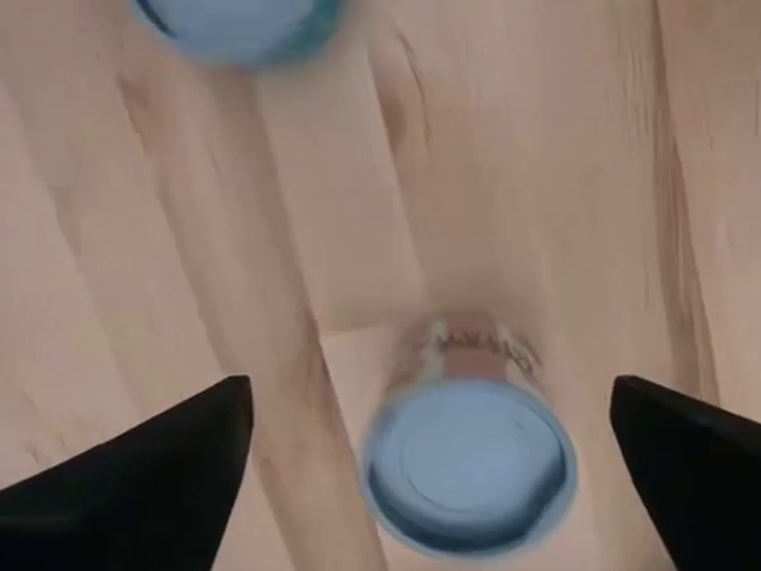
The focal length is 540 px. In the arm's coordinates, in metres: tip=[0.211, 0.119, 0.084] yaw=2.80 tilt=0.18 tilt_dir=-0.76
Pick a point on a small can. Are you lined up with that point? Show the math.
Small can: at (468, 470)
Going straight down, the gripper lands at: (462, 278)
Offset right in the image ≈ 0.006 m
Offset up in the image ≈ -0.048 m
Image right, in the arm's axes = (cos(yaw), sin(yaw)) = (cos(2.80), sin(2.80)) = (-0.942, 0.335)
Image up, in the arm's axes = (-sin(yaw), cos(yaw)) = (-0.335, -0.942)
Move = offset right · image right + offset up · image up = 0.006 · (-0.942, 0.335) + (-0.048) · (-0.335, -0.942) = (0.010, 0.047) m
Target = tip + move = (0.211, 0.119) + (0.010, 0.047) = (0.221, 0.166) m
Distance to move = √(0.010² + 0.047²) = 0.048 m
Lined up (within 0.02 m)? 0.048 ≥ 0.02, so no
